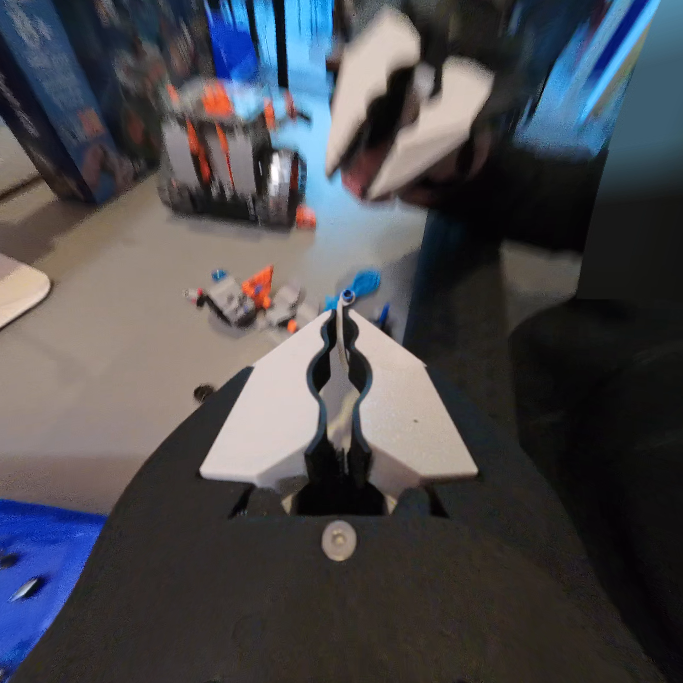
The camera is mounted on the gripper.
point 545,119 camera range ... 301 cm
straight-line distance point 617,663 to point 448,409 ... 5 cm
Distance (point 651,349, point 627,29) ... 522 cm
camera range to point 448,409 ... 8 cm
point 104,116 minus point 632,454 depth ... 16 cm
